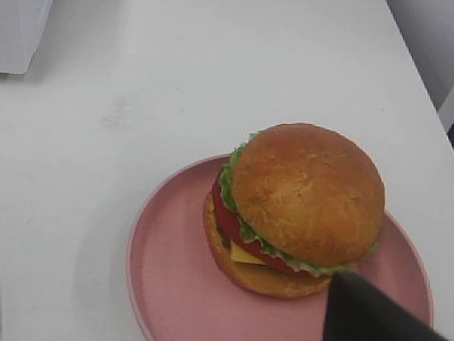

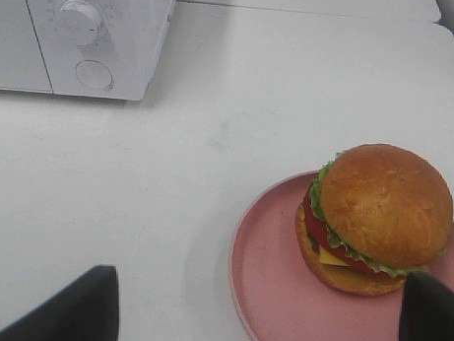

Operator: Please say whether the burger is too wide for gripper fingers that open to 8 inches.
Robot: Nope
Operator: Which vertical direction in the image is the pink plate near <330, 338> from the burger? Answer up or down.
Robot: Down
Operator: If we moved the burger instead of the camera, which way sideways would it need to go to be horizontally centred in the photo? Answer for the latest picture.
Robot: Left
